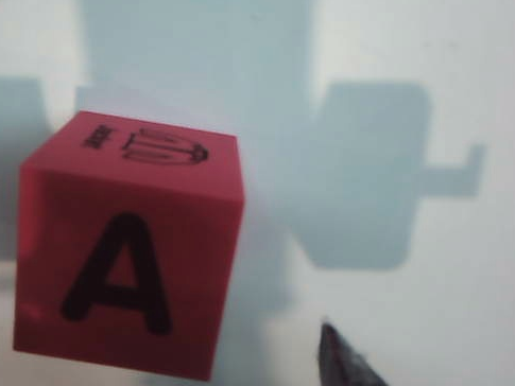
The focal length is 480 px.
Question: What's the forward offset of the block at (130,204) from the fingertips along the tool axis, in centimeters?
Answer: Measured along the approach axis, the fingertips are short of the block at (130,204) by 2.4cm.

